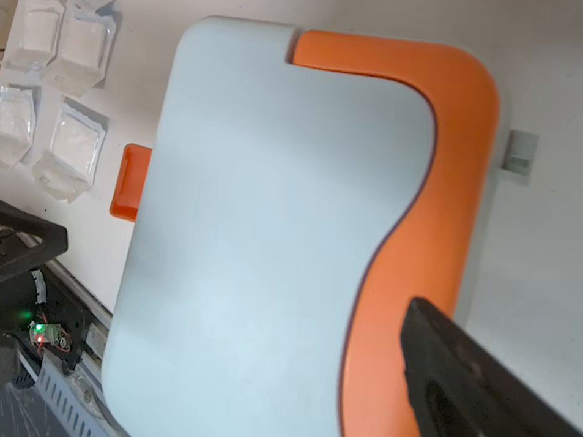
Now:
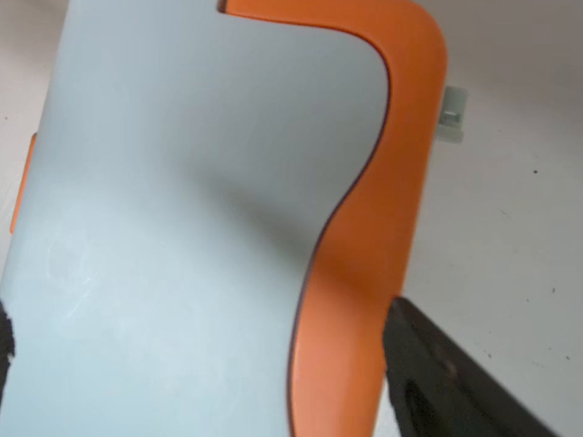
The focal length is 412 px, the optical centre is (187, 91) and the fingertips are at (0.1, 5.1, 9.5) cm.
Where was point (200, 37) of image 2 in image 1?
[274, 87]
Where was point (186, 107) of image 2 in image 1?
[272, 150]
